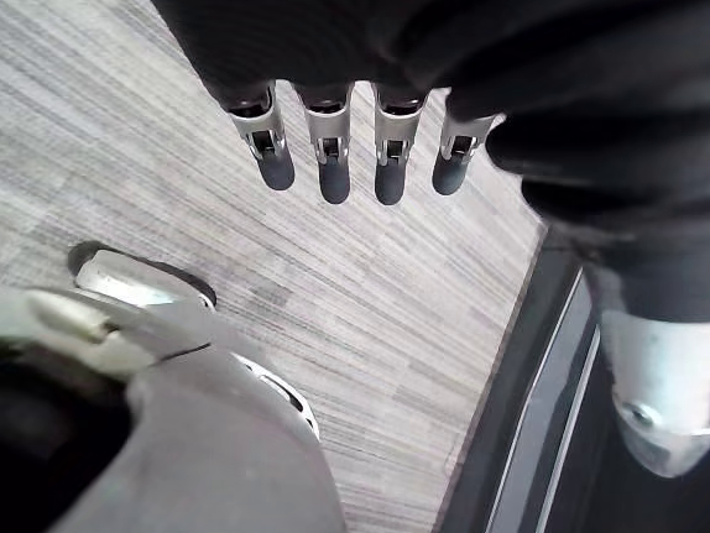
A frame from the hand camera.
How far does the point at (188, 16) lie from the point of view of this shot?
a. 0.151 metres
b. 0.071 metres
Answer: b.
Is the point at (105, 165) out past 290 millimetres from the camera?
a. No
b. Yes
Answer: b.
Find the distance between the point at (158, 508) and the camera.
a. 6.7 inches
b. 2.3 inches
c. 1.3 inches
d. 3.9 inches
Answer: d.
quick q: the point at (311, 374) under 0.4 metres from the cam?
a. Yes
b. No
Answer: b.
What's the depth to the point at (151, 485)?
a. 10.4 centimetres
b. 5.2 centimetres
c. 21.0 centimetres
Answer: a.
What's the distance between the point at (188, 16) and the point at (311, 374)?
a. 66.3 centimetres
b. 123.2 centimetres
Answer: a.
